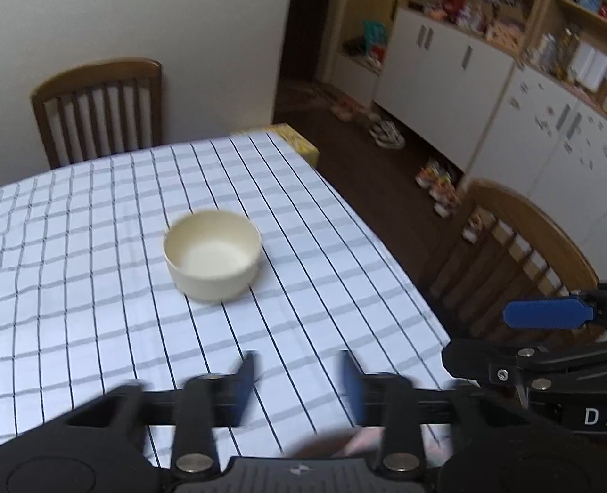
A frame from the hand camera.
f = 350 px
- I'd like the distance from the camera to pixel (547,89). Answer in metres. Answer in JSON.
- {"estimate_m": 1.306}
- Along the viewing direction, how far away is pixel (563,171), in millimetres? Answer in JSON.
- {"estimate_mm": 1354}
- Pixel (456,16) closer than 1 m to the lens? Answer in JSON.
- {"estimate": false}
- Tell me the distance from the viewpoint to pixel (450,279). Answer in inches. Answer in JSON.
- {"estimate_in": 33.3}
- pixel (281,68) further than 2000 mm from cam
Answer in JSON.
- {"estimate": true}
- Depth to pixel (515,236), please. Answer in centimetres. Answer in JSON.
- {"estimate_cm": 70.0}
